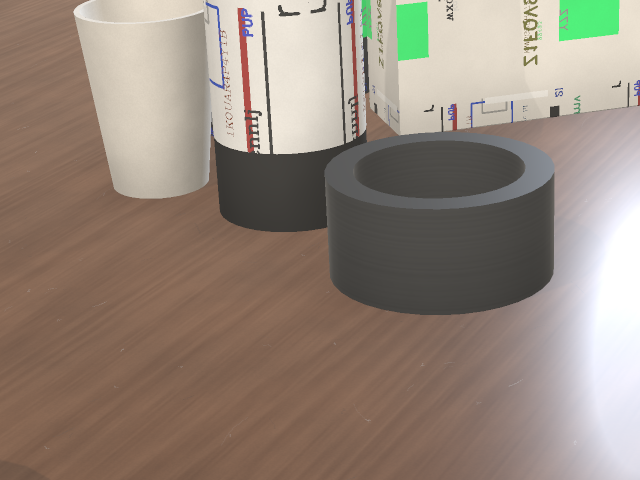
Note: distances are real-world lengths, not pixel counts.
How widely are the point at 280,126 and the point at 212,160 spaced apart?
13.2cm

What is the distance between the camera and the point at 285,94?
0.730 meters

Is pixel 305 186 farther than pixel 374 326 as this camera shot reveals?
Yes

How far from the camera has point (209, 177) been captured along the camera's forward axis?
0.836 metres

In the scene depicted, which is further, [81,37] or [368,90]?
[368,90]

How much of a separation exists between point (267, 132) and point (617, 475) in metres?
0.275

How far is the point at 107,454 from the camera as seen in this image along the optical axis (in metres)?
0.564

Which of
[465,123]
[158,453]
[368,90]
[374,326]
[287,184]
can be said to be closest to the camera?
[158,453]

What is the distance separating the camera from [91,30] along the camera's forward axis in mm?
775

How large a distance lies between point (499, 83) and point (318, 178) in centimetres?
18.1

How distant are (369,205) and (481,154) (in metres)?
0.088

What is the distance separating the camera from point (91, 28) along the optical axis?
2.540 ft

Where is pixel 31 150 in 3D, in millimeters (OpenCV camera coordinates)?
(-165, -51, 894)

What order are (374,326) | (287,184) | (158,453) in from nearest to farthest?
(158,453) → (374,326) → (287,184)

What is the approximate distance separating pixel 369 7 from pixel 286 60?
19.3 centimetres

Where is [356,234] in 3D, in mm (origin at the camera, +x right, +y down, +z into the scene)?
(16, -2, 664)

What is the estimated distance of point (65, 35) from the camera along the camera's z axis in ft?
3.734

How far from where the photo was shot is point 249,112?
2.421 ft

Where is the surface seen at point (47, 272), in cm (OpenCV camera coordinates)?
(-12.7, 1.5, 72.5)

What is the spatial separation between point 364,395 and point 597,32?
0.371 meters

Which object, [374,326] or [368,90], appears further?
[368,90]

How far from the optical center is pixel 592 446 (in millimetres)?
552

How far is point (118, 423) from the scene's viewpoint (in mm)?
585
